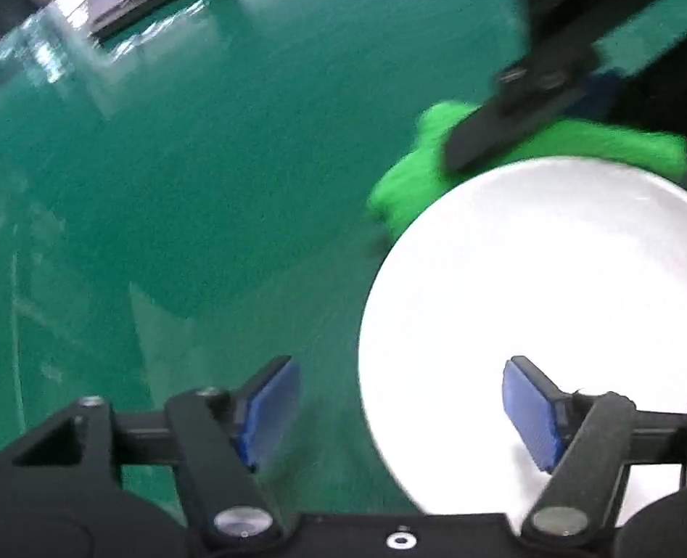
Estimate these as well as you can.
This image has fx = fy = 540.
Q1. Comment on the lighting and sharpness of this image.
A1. The image is a bit soft, with bright reflections on the shiny surface and a washed-out white area on the right.

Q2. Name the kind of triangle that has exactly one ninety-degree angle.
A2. It is a right triangle.

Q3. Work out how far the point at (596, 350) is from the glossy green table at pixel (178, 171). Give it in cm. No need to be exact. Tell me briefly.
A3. About 22 cm apart.

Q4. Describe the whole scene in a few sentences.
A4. The view looks down past two black gripper fingers with blue pads toward a shiny dark green surface. A round white dish sits on the right, partly cut off by the edge of the photo. Behind it, a second black arm reaches over a bright green, soft-looking item.

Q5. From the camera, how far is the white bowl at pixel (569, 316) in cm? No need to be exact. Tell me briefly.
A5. About 14 cm.

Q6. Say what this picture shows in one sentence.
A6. A robot gripper hovers over a round white dish on a shiny green surface, with a bright green, soft-looking item beside the dish and a black gripper arm reaching over it.

